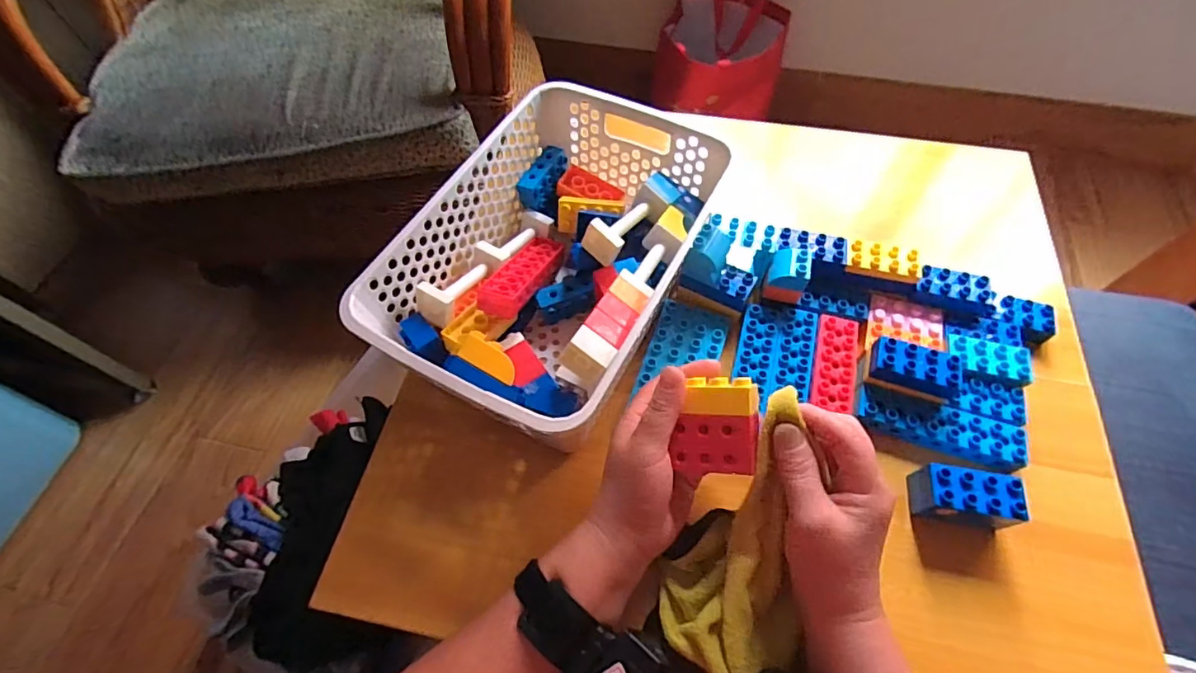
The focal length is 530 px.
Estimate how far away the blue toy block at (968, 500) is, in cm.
38.9
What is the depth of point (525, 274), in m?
0.469
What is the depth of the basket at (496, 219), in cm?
46.4
